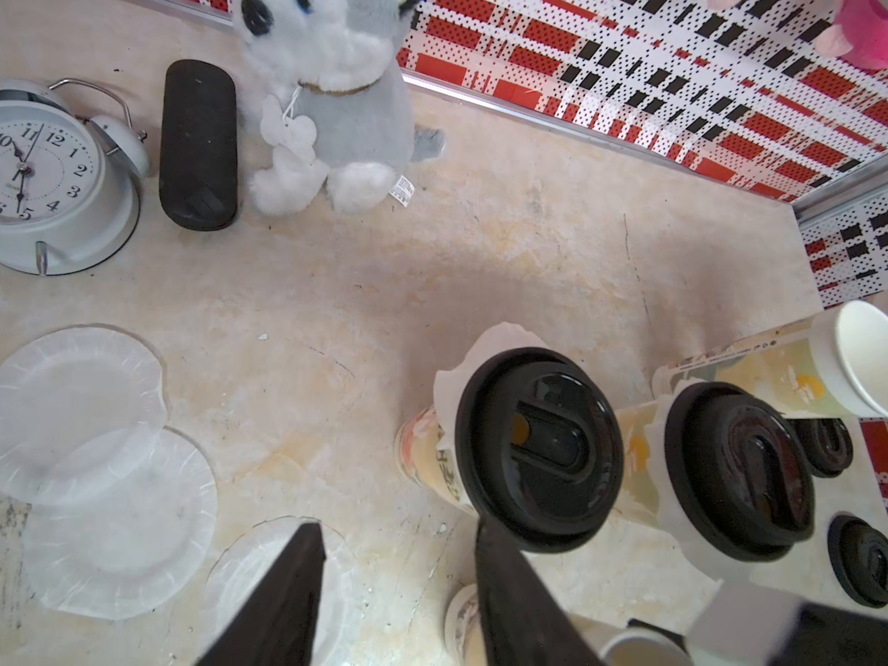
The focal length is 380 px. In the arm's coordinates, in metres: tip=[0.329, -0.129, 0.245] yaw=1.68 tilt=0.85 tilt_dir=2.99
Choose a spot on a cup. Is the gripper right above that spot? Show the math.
Cup: pixel (715, 484)
Spot straight below the gripper: (317, 493)
Error right in the picture ≈ 0.183 m
Error up in the picture ≈ 0.008 m
Picture right, in the arm's axes = (cos(yaw), sin(yaw)) = (cos(1.68), sin(1.68)) = (-0.109, 0.994)
Picture up, in the arm's axes = (-sin(yaw), cos(yaw)) = (-0.994, -0.109)
Move = error right × picture right + error up × picture up = 0.183 × (-0.109, 0.994) + 0.008 × (-0.994, -0.109) = (-0.028, 0.181) m
Target = tip + move = (0.329, -0.129) + (-0.028, 0.181) = (0.301, 0.052) m
Distance to move = √((-0.028)² + 0.181²) = 0.183 m
Lined up (within 0.02 m)? 0.183 ≥ 0.02, so no
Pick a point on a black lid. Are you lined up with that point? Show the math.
Black lid: pixel (538, 438)
Spot straight below the gripper: (317, 493)
Error right in the picture ≈ 0.082 m
Error up in the picture ≈ 0.028 m
Picture right, in the arm's axes = (cos(yaw), sin(yaw)) = (cos(1.68), sin(1.68)) = (-0.109, 0.994)
Picture up, in the arm's axes = (-sin(yaw), cos(yaw)) = (-0.994, -0.109)
Move = error right × picture right + error up × picture up = 0.082 × (-0.109, 0.994) + 0.028 × (-0.994, -0.109) = (-0.037, 0.078) m
Target = tip + move = (0.329, -0.129) + (-0.037, 0.078) = (0.292, -0.051) m
Distance to move = √((-0.037)² + 0.078²) = 0.086 m
Lined up (within 0.02 m)? 0.086 ≥ 0.02, so no
